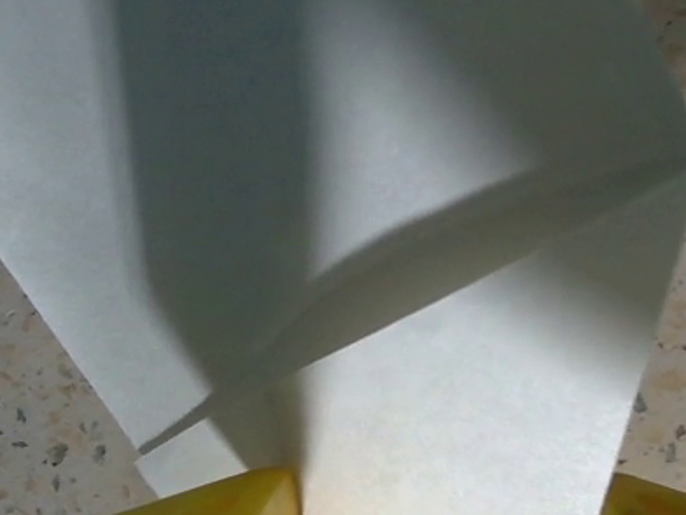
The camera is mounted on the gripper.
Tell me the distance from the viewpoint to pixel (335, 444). Pixel (335, 444) sits about 9.0cm away.
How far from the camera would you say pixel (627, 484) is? The depth is 8.0cm.
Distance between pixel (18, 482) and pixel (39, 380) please Estimated: 1.9cm.
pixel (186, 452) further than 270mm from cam No.
